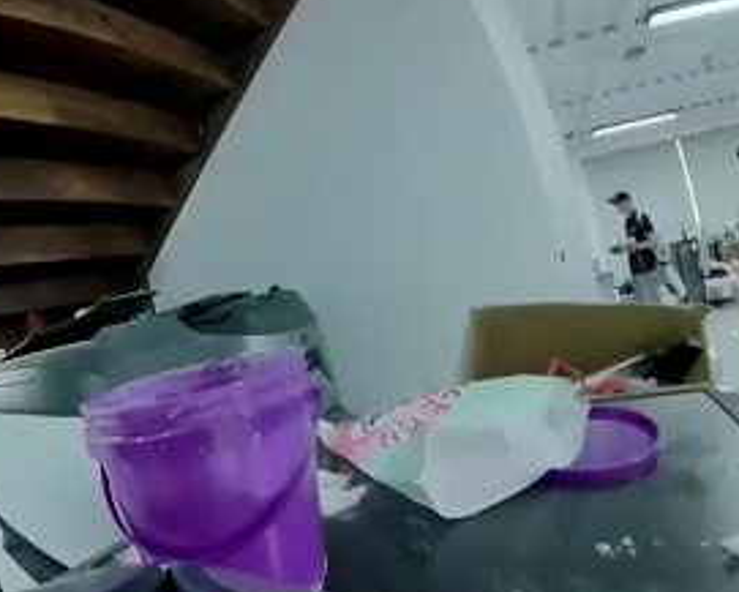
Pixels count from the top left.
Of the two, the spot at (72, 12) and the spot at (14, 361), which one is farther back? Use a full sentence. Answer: Between the spot at (72, 12) and the spot at (14, 361), the greater distance from the camera belongs to the spot at (72, 12).
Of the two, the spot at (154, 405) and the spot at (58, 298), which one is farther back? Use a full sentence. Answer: Between the spot at (154, 405) and the spot at (58, 298), the greater distance from the camera belongs to the spot at (58, 298).
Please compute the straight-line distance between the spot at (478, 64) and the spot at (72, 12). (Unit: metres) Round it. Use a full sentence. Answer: Going straight from the spot at (478, 64) to the spot at (72, 12) covers 1.2 m.
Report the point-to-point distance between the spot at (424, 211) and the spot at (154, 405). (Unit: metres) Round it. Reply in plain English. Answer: Straight-line distance, the spot at (424, 211) to the spot at (154, 405): 1.4 m.
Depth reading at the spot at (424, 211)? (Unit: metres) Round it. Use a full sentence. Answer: The picture puts the spot at (424, 211) at a depth of 1.5 m.
